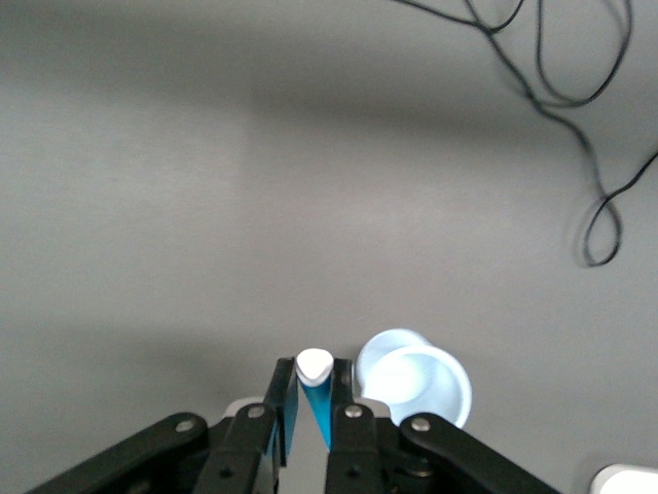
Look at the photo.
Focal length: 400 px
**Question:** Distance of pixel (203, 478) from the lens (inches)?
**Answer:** 3.3 inches

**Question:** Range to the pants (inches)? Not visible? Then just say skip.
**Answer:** skip

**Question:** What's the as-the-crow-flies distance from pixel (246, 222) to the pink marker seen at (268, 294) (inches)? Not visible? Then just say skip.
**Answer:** skip

